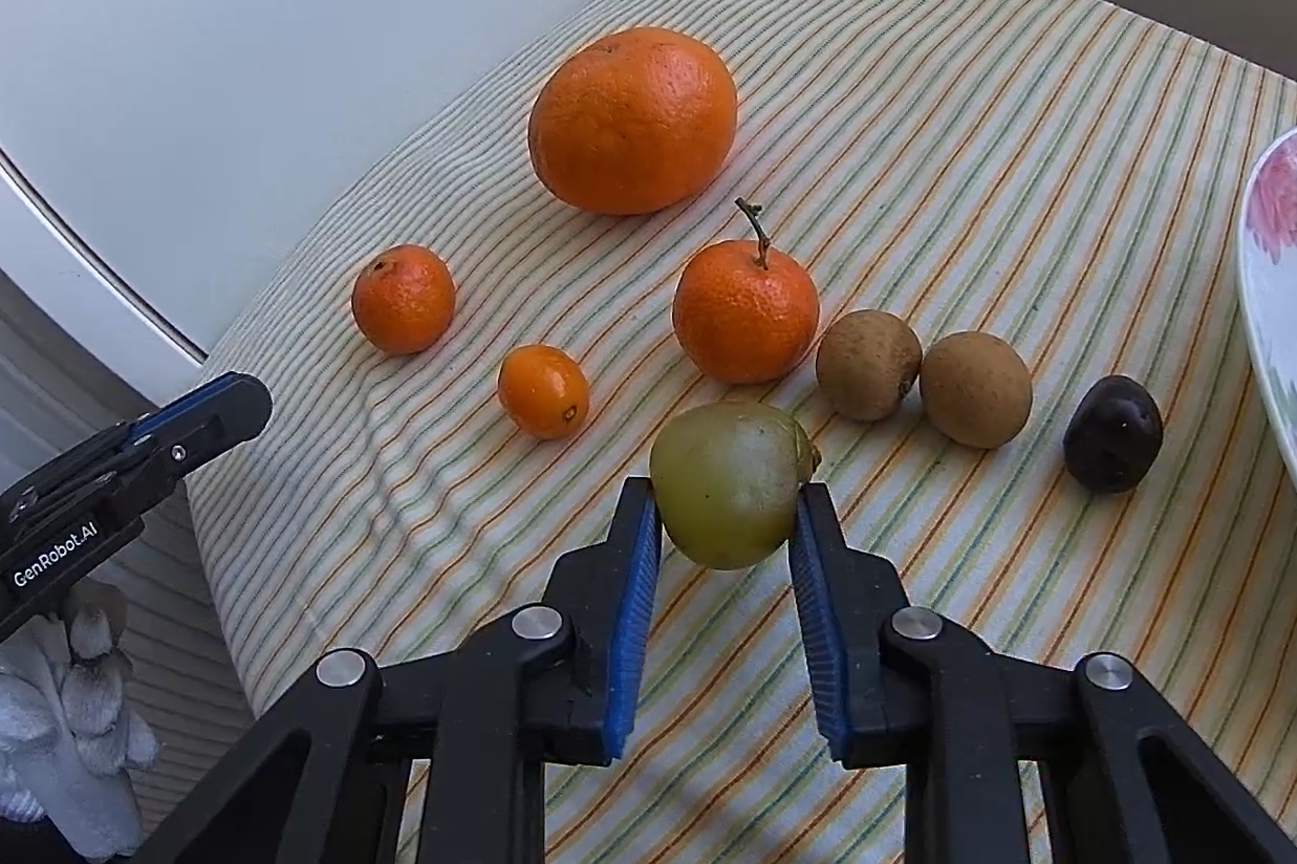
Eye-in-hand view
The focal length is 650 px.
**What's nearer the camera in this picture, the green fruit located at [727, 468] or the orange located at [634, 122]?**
The green fruit is in front.

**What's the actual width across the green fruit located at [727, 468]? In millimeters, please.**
27 mm or so.

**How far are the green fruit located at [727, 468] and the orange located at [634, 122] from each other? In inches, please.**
My estimate is 4.8 in.

